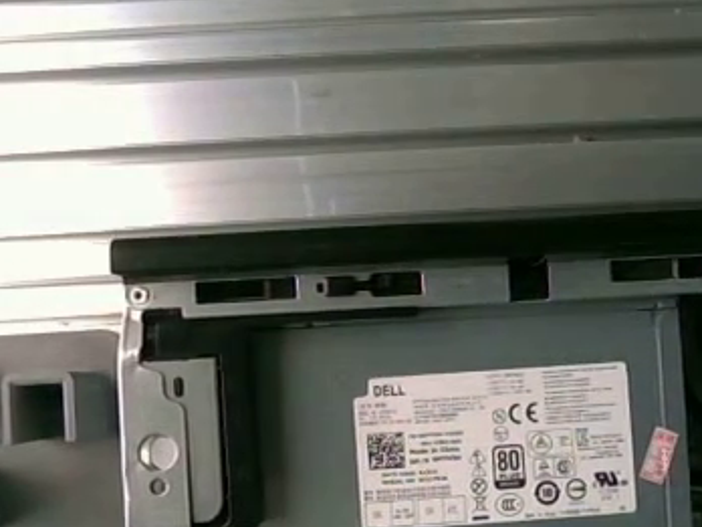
[INFO] the spot at (202, 425) distance to camera: 20.8 cm.
[INFO] Euclidean the spot at (202, 425)–the spot at (388, 168): 20.9 cm.
[INFO] nearer item, the spot at (75, 170) vs the spot at (545, 279): The spot at (545, 279).
[INFO] camera-to-spot at (41, 79) distance: 39.9 cm.
[INFO] the spot at (388, 168) depth estimate: 38.9 cm.
[INFO] camera-nearest of the spot at (196, 128) and the spot at (168, 491): The spot at (168, 491).
